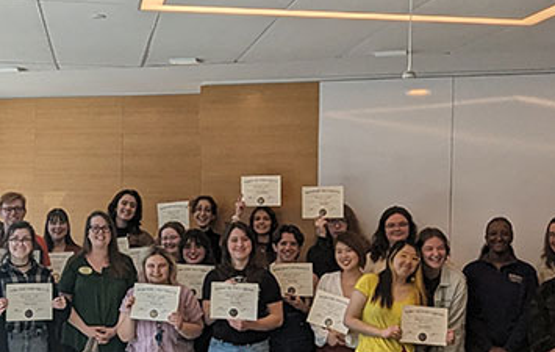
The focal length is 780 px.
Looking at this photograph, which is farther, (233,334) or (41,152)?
(41,152)

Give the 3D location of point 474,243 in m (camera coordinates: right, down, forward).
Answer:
(1.64, 0.57, 6.75)

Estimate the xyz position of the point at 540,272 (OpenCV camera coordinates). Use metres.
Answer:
(2.01, 0.76, 6.22)

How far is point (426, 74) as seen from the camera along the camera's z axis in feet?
22.1

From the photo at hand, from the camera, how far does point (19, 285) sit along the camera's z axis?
4467mm

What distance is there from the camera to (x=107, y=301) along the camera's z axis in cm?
463

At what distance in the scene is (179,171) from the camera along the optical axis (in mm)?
7986

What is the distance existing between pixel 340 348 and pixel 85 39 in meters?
2.63

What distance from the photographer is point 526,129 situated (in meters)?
6.79

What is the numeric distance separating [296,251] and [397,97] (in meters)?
2.17

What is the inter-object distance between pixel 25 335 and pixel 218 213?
8.39 feet

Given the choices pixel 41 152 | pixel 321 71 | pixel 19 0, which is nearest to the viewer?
pixel 19 0

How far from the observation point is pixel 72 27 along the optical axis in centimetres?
486

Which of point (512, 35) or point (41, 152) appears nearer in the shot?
point (512, 35)

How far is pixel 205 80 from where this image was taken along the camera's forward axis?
22.8 ft

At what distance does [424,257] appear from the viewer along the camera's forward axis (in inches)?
191

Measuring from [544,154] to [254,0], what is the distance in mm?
3421

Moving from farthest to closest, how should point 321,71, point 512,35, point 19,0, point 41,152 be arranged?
point 41,152, point 321,71, point 512,35, point 19,0

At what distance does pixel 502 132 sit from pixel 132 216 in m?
3.19

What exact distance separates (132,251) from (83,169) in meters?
2.66

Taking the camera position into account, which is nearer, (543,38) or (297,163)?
(543,38)

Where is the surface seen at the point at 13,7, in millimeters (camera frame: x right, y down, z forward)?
(-1481, -946, 4352)

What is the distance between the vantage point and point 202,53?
5774mm
